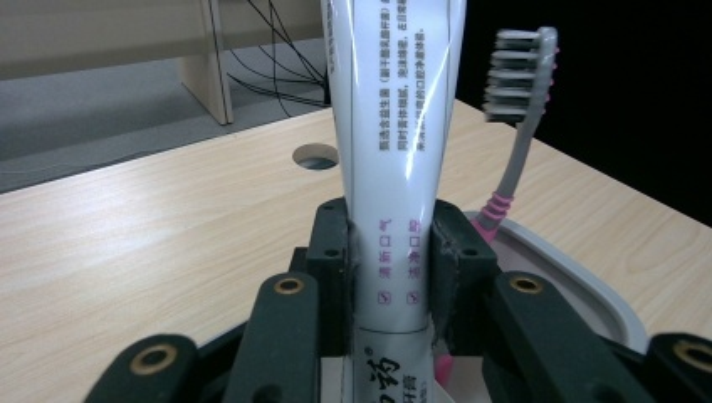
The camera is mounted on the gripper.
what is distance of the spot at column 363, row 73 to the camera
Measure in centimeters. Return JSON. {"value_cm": 8.7}
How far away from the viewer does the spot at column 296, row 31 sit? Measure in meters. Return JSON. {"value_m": 1.581}
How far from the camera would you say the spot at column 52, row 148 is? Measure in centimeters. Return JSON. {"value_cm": 137.6}
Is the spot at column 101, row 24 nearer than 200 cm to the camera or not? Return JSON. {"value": true}
